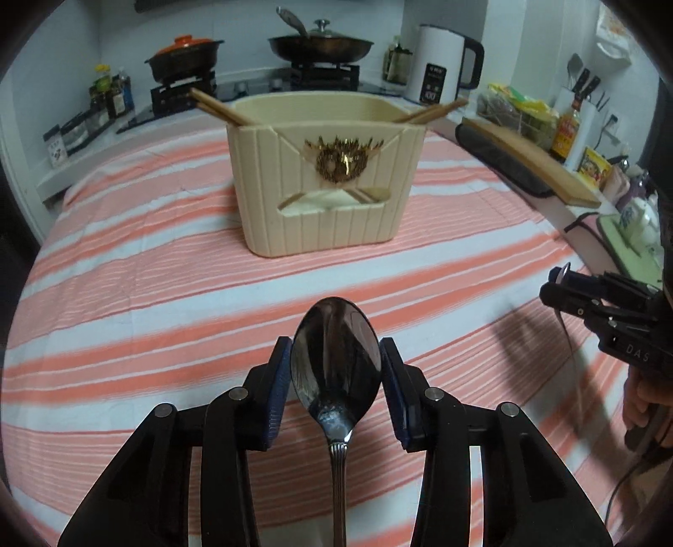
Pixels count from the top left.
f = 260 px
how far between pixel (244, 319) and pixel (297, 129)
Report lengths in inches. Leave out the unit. 5.7
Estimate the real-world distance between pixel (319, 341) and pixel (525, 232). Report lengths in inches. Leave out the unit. 14.1
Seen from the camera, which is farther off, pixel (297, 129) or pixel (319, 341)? pixel (297, 129)
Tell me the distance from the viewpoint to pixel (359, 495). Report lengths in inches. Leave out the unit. 4.7
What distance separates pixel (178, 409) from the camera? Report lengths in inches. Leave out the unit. 5.6
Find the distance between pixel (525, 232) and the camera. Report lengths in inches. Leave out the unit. 11.8
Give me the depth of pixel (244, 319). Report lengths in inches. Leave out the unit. 7.7
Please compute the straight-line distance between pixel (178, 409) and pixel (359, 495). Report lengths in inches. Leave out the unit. 5.3
